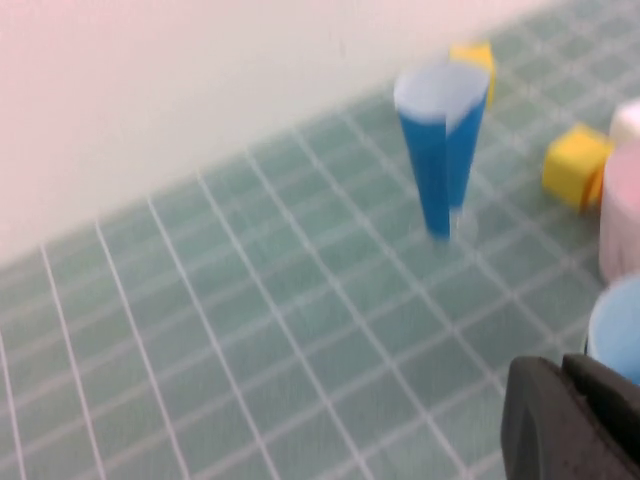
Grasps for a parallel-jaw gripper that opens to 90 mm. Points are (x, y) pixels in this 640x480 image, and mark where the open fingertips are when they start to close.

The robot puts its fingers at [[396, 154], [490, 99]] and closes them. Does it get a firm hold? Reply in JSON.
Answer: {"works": true}

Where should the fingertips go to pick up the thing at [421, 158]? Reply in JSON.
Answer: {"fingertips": [[380, 130], [505, 120]]}

